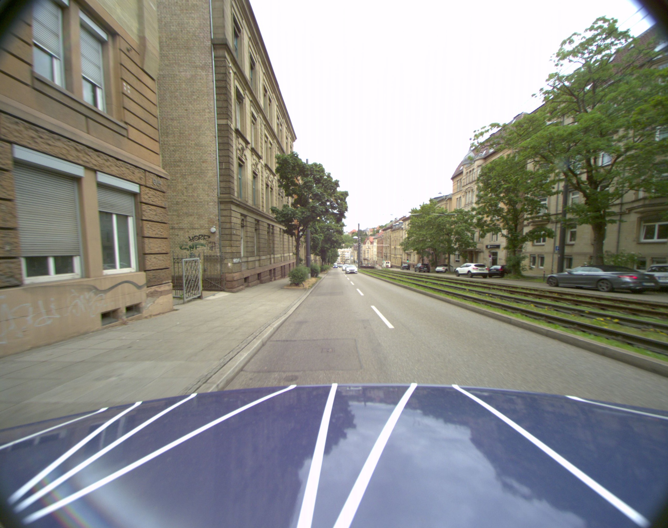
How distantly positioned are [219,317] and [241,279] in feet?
18.8

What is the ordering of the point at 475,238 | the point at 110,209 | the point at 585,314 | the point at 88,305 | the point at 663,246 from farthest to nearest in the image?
1. the point at 475,238
2. the point at 663,246
3. the point at 585,314
4. the point at 110,209
5. the point at 88,305

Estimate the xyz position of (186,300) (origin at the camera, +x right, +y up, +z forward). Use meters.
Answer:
(-5.89, -1.35, 9.30)

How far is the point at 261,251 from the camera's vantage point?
16.4m

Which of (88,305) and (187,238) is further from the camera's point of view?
(187,238)

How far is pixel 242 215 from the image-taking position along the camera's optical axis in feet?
43.2

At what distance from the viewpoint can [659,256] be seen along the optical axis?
1686 cm

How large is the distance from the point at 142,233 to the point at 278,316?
434 cm

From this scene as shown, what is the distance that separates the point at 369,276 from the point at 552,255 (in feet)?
64.4

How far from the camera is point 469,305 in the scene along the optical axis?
839 cm

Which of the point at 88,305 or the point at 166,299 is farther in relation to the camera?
the point at 166,299

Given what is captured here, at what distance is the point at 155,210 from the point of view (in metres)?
6.62

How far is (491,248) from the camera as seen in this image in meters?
35.3

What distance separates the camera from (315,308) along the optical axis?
9.00m

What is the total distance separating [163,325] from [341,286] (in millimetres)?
13158

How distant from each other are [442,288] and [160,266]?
45.7ft

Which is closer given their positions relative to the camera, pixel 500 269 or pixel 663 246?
pixel 663 246

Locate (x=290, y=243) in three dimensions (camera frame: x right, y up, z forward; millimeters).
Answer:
(-5100, 2654, 26779)

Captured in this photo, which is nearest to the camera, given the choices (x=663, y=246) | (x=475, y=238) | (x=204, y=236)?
(x=204, y=236)

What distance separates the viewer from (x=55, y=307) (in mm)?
4235

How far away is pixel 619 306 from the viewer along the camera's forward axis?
26.1 feet

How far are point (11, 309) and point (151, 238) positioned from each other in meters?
3.17

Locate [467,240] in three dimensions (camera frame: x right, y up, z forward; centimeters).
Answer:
(1804, 348, 3195)
